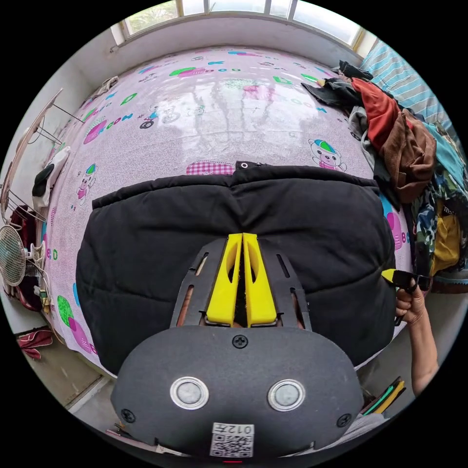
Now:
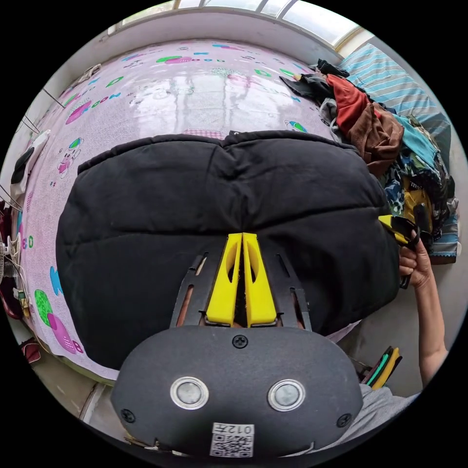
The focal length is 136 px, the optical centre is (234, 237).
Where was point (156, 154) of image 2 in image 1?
[154, 207]
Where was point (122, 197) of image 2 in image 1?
[125, 255]
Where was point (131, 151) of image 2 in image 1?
[134, 197]
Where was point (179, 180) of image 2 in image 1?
[174, 244]
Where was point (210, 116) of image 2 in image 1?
[221, 142]
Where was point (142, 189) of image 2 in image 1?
[141, 250]
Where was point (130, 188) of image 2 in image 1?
[131, 247]
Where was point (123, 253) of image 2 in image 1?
[128, 308]
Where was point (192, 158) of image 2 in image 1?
[189, 215]
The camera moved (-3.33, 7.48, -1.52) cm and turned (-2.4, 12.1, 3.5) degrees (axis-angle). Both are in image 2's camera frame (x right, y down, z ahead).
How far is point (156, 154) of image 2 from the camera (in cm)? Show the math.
Same point in image 1: (154, 207)
Lens distortion: too large to triangulate
Depth ~ 14.9 cm
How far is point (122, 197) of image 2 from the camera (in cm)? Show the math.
Same point in image 1: (125, 255)
Lens distortion: too large to triangulate
Depth ~ 12.6 cm
